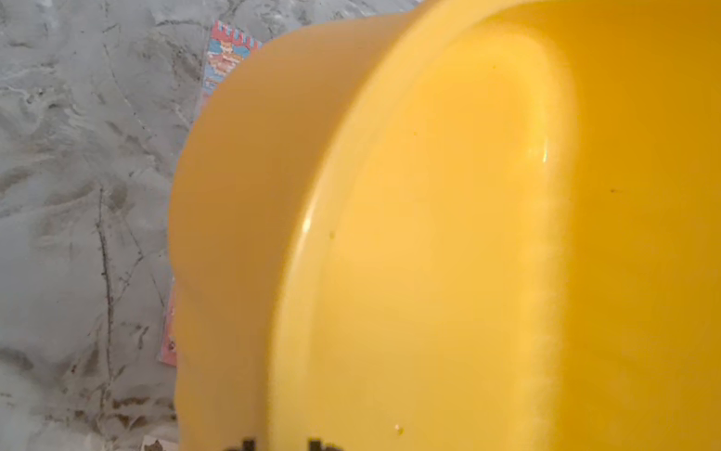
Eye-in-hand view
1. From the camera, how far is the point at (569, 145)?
Maybe 0.199 m.
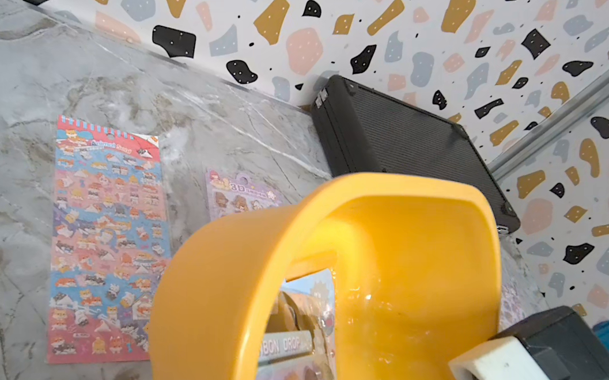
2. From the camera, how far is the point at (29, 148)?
Maybe 0.295 m.
